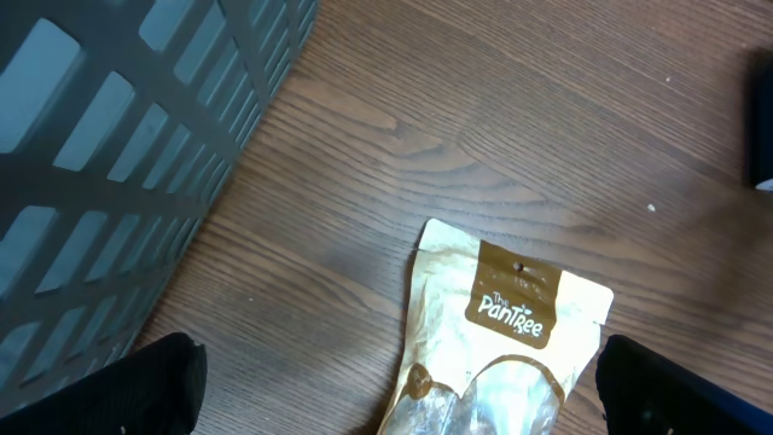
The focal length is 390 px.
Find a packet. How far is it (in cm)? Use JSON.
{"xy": [509, 314], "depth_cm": 27.7}
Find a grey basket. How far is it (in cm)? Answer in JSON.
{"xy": [140, 79], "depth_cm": 11.2}
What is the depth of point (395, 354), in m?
0.29
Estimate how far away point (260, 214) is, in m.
0.28
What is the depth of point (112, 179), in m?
0.13
